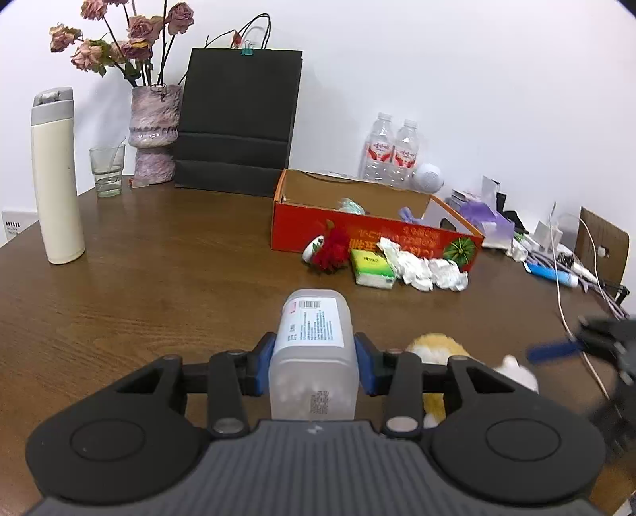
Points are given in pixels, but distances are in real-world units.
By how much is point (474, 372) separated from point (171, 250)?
0.379 meters

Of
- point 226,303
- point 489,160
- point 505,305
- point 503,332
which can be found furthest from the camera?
point 489,160

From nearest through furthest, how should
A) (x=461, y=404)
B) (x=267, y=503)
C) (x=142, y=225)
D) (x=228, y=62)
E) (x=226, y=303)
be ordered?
(x=267, y=503) → (x=461, y=404) → (x=226, y=303) → (x=142, y=225) → (x=228, y=62)

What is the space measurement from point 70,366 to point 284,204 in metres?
0.306

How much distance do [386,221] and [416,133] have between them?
0.387 metres

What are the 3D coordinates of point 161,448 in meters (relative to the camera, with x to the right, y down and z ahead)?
(-0.032, 0.038, 0.046)

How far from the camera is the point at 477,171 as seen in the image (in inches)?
28.09

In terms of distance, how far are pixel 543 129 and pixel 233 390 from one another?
1013 mm

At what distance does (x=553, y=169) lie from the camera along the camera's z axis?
693 mm

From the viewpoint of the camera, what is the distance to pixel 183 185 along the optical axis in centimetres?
60.2

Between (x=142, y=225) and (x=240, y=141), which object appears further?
(x=240, y=141)

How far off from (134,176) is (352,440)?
756 mm

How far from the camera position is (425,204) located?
0.614 meters

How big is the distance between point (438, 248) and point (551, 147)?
0.696 meters

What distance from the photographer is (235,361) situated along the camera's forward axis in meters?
0.099

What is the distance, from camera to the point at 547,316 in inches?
14.62

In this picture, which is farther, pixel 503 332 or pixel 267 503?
pixel 503 332

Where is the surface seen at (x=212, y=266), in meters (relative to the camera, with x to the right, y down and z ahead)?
(-0.129, 0.000, 0.351)

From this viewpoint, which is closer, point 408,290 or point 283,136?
point 408,290

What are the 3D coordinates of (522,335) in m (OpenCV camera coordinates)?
(0.274, 0.093, 0.320)

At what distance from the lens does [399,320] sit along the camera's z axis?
317mm

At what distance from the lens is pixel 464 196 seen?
2.194ft

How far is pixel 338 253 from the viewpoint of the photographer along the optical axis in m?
0.349
